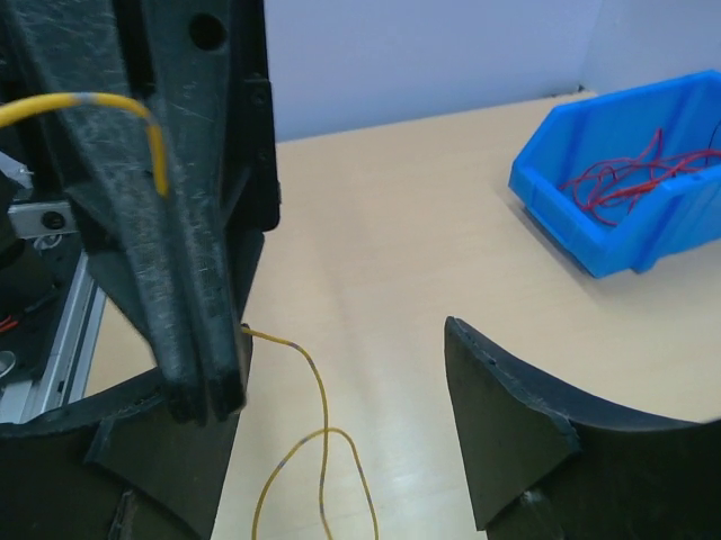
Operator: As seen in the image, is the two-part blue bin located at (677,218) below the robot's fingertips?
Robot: no
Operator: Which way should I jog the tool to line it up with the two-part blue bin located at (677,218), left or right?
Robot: right
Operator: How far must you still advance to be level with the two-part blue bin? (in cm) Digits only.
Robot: 19.7
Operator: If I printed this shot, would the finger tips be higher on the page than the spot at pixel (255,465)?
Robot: yes
